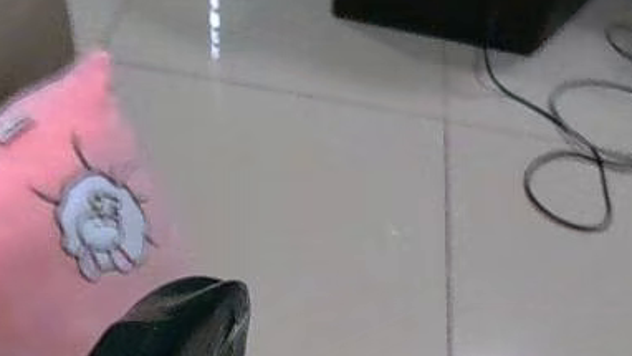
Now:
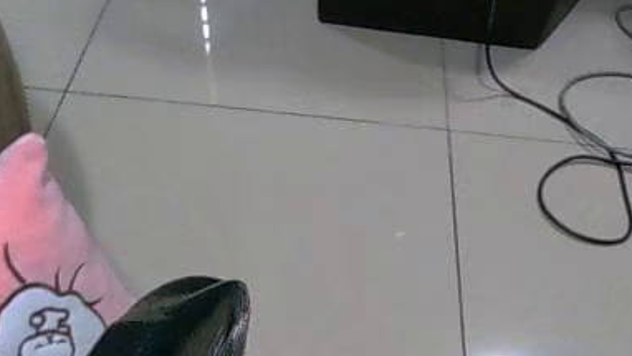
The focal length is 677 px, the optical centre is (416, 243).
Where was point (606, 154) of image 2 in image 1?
[590, 153]
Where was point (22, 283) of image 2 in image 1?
[88, 170]
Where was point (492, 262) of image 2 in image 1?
[480, 237]
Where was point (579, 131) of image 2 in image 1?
[567, 131]
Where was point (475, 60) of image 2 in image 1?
[474, 61]
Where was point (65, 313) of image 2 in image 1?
[119, 204]
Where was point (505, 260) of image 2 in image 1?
[492, 237]
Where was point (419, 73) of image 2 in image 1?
[422, 68]
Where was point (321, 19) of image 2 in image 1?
[334, 14]
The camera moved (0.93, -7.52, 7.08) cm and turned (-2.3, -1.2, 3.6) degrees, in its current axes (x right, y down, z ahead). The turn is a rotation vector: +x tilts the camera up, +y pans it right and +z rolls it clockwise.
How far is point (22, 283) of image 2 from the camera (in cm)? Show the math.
Match in image 1: (88, 170)
Lens distortion: small
Without the rotation = (88, 170) rotated by (2.3, 1.2, -3.6) degrees = (99, 163)
Disparity in y = 163 - 283 = -120 px
Pixels from centre = 163 - 243 = -80 px
Depth = (focal length * move down - pixels from centre * move ahead) / disparity = (677 * (-7.52) - (-80) * 7.08) / (-120) = (-5091.04 - (-566.4)) / (-120) = -4524.64 / (-120) = 37.7 cm
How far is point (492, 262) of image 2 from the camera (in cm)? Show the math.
Match in image 1: (480, 237)
Lens distortion: small
Without the rotation = (480, 237) rotated by (2.3, 1.2, -3.6) degrees = (493, 205)
Disparity in y = 205 - 262 = -57 px
Pixels from centre = 205 - 243 = -38 px
Depth = (focal length * move down - pixels from centre * move ahead) / disparity = (677 * (-7.52) - (-38) * 7.08) / (-57) = (-5091.04 - (-269.04)) / (-57) = -4822 / (-57) = 84.6 cm
